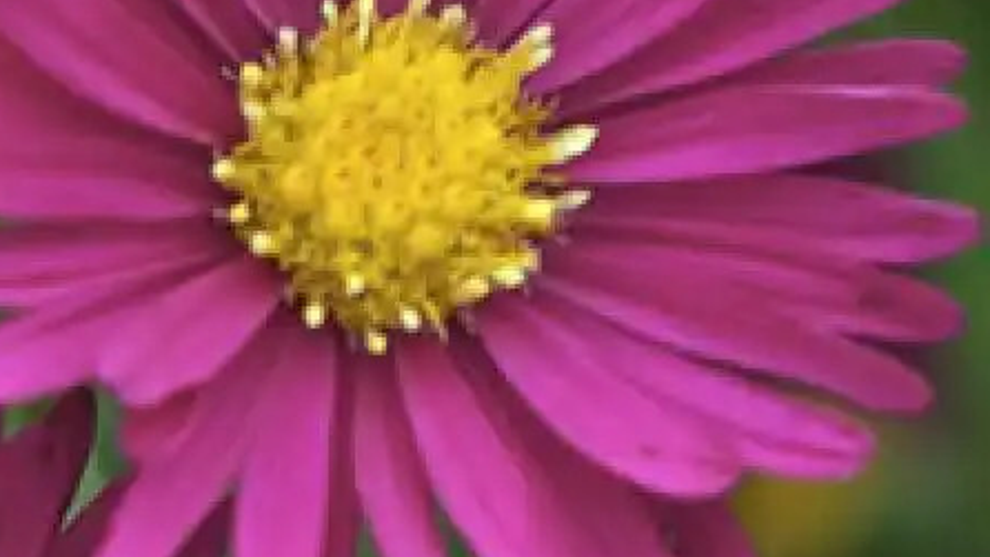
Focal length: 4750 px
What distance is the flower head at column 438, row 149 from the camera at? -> 5.9 inches
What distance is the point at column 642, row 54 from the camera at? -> 5.9 inches
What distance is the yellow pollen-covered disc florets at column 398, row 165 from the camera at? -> 5.9 inches
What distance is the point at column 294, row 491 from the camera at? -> 5.6 inches
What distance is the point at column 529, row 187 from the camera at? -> 6.0 inches
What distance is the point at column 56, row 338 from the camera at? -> 5.5 inches
